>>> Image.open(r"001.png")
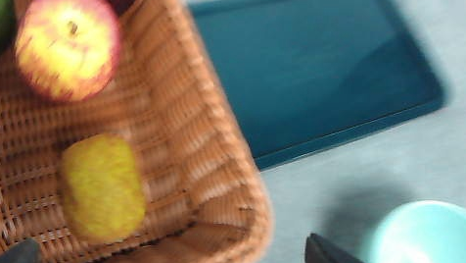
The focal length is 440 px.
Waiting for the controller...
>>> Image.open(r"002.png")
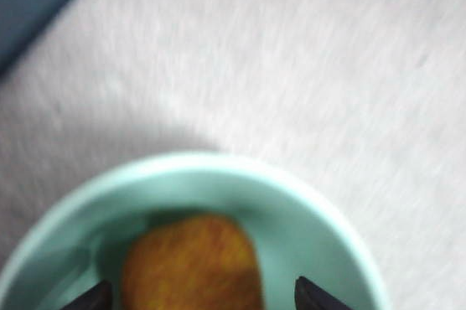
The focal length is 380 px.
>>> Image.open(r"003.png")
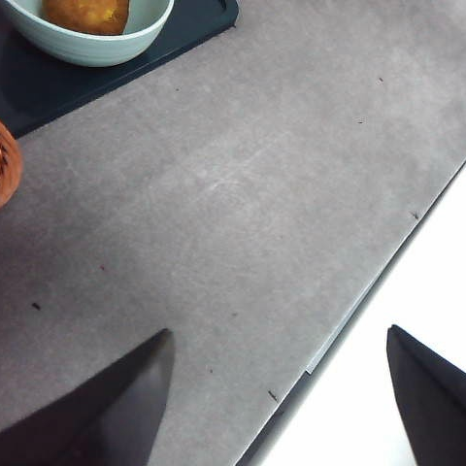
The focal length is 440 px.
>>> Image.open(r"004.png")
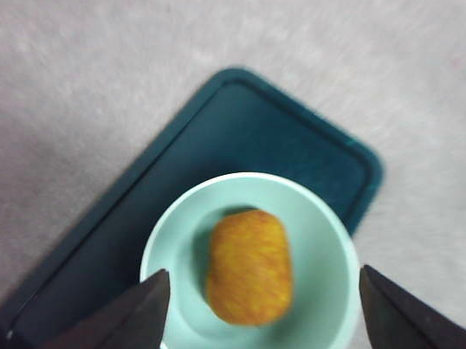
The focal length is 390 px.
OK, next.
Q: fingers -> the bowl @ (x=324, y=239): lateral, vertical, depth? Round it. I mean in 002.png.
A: 0.04 m right, 0.01 m up and 0.01 m forward
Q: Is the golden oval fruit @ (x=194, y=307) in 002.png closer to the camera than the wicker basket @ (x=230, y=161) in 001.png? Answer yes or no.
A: yes
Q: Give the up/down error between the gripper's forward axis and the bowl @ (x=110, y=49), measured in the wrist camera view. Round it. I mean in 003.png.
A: 0.08 m up
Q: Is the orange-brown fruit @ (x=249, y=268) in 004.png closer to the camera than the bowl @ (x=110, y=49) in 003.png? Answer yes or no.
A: yes
